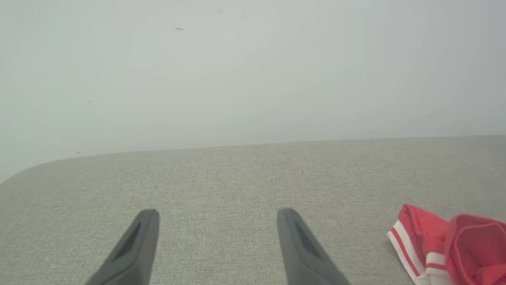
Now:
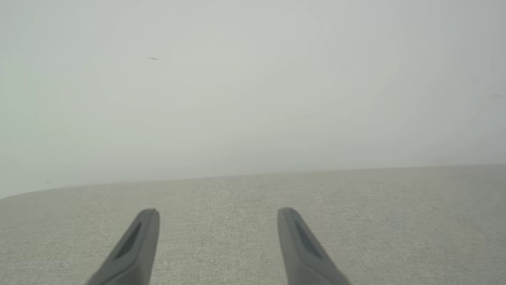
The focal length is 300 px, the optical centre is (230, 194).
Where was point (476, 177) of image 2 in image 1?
[499, 143]
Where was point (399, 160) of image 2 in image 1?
[422, 130]
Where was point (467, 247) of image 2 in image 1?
[488, 202]
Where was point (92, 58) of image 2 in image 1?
[120, 27]
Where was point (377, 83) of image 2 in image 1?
[403, 51]
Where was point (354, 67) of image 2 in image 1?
[379, 35]
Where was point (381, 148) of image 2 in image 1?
[404, 118]
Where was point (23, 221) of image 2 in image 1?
[63, 180]
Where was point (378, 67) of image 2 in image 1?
[404, 34]
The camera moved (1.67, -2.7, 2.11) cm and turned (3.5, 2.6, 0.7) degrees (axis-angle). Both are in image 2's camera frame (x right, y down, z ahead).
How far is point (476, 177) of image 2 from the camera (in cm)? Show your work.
Same point in image 1: (499, 143)
Lens distortion: too large to triangulate
Estimated depth ≈ 40.1 cm
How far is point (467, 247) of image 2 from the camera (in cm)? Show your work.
Same point in image 1: (488, 202)
Lens distortion: too large to triangulate
Estimated depth ≈ 27.4 cm
